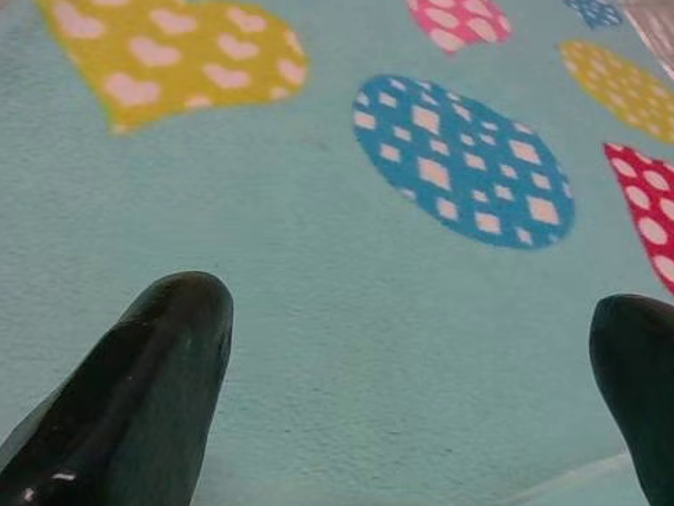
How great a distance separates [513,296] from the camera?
9.08 inches

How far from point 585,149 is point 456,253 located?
0.563 feet

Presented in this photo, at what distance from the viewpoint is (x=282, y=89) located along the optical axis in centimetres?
26.6

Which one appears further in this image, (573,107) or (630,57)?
(630,57)

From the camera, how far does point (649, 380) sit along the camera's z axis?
0.079 metres

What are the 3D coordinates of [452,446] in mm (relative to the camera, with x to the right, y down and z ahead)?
(36, 60, 169)

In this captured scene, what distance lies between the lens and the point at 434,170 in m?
0.271

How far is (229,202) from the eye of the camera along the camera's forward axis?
8.14 inches

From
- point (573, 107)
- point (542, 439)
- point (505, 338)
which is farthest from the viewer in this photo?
point (573, 107)

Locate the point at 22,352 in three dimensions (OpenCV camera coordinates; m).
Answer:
(-0.076, 0.024, 0.143)

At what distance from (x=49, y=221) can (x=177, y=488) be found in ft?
0.397

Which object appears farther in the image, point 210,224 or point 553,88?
point 553,88

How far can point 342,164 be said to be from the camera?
0.247 meters

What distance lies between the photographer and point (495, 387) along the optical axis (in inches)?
7.58

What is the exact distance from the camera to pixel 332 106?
274mm

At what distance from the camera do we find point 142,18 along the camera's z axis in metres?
0.259

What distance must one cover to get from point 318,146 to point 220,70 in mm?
56

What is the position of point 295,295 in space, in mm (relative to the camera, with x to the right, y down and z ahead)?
(-13, 14, 188)

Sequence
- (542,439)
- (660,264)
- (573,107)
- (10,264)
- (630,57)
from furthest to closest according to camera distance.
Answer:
(630,57), (573,107), (660,264), (542,439), (10,264)

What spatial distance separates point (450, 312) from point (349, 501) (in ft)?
0.288

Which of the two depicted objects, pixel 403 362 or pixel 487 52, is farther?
pixel 487 52

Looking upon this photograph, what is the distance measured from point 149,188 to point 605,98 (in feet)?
1.188

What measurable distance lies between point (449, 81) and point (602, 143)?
11.5cm
